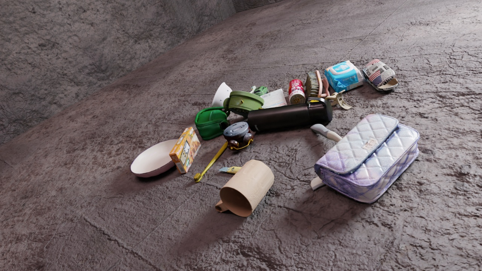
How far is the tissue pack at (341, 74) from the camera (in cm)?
112.1
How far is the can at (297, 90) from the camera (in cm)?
115.3
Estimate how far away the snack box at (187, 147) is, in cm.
106.4
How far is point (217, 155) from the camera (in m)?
1.00
